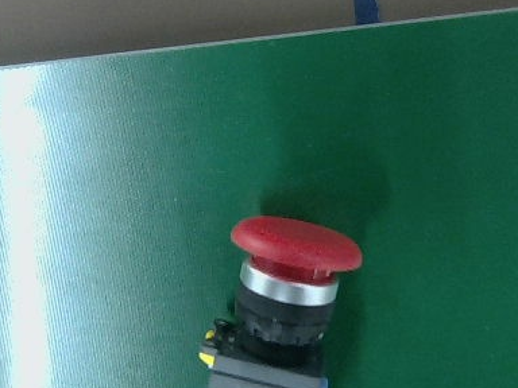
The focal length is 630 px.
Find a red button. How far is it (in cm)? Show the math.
Pixel: (297, 251)
Edge pixels: (231, 236), (361, 265)
Apparent size = sqrt((361 - 231)^2 + (265 - 236)^2) = 133 px
Actual size: about 4.0 cm
Distance from the camera = focal length * actual size / apparent size = 630 * 4.0 / 133 = 18.9 cm
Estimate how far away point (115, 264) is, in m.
0.206
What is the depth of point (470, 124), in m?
0.196
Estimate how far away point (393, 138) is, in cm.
19.7
